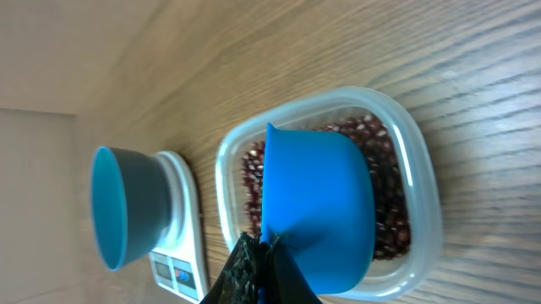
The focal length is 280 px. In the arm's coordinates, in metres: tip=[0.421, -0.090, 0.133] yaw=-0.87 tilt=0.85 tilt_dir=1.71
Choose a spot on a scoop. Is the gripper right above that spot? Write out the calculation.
Scoop: at (318, 197)
Where the gripper would land: (380, 208)
Gap right in the picture ≈ 0.001 m
Gap up in the picture ≈ 0.015 m
Picture right, in the arm's axes = (cos(yaw), sin(yaw)) = (cos(-0.87), sin(-0.87)) = (0.645, -0.764)
Picture up, in the arm's axes = (-sin(yaw), cos(yaw)) = (0.764, 0.645)
Move = gap right · picture right + gap up · picture up = 0.001 · (0.645, -0.764) + 0.015 · (0.764, 0.645) = (0.012, 0.009) m
Goal = tip + move = (0.421, -0.090) + (0.012, 0.009) = (0.433, -0.081) m
Distance to move = √(0.012² + 0.009²) = 0.015 m
Lined up (within 0.02 m)? 0.015 < 0.02, so yes
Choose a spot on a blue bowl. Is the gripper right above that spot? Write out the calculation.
Blue bowl: at (130, 190)
Where the gripper would land: (380, 208)
Gap right in the picture ≈ -0.273 m
Gap up in the picture ≈ -0.017 m (as if seen from straight overhead; perspective puts the point's pixel above the landing spot)
Picture right, in the arm's axes = (cos(yaw), sin(yaw)) = (cos(-0.87), sin(-0.87)) = (0.645, -0.764)
Picture up, in the arm's axes = (-sin(yaw), cos(yaw)) = (0.764, 0.645)
Move = gap right · picture right + gap up · picture up = -0.273 · (0.645, -0.764) + (-0.017) · (0.764, 0.645) = (-0.189, 0.198) m
Goal = tip + move = (0.421, -0.090) + (-0.189, 0.198) = (0.232, 0.108) m
Distance to move = √((-0.189)² + 0.198²) = 0.274 m
Lined up (within 0.02 m)? 0.274 ≥ 0.02, so no
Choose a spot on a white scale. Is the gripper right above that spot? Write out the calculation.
White scale: at (177, 257)
Where the gripper would land: (380, 208)
Gap right in the picture ≈ -0.304 m
Gap up in the picture ≈ -0.127 m
Picture right, in the arm's axes = (cos(yaw), sin(yaw)) = (cos(-0.87), sin(-0.87)) = (0.645, -0.764)
Picture up, in the arm's axes = (-sin(yaw), cos(yaw)) = (0.764, 0.645)
Move = gap right · picture right + gap up · picture up = -0.304 · (0.645, -0.764) + (-0.127) · (0.764, 0.645) = (-0.293, 0.150) m
Goal = tip + move = (0.421, -0.090) + (-0.293, 0.150) = (0.128, 0.060) m
Distance to move = √((-0.293)² + 0.150²) = 0.329 m
Lined up (within 0.02 m)? 0.329 ≥ 0.02, so no
